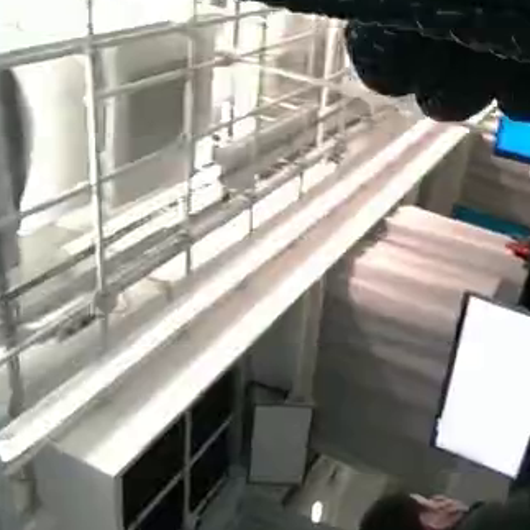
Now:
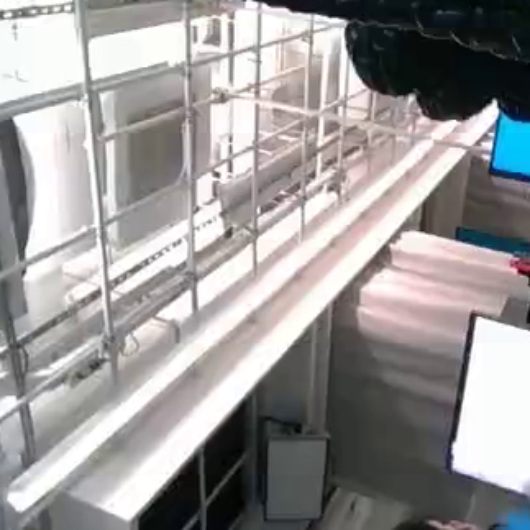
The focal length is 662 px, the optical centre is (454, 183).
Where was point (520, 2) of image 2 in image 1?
on the gripper
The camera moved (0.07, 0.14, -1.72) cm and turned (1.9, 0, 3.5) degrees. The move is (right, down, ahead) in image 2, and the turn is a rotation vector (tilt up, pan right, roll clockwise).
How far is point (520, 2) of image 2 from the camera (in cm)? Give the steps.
In image 1: it moves with the camera, so can't triangulate
Depth by eye ~ 6.6 cm
